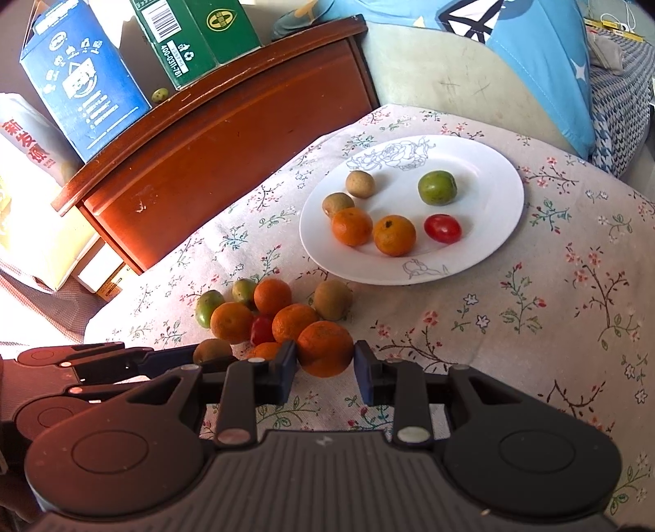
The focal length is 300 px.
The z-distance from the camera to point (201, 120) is 32 cm.
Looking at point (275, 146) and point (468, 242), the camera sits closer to point (468, 242).
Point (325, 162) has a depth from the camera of 36 cm.
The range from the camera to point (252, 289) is 25 cm.
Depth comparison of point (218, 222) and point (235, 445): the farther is point (218, 222).
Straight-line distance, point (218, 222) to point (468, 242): 30 cm.
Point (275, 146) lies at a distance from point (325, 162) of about 8 cm.
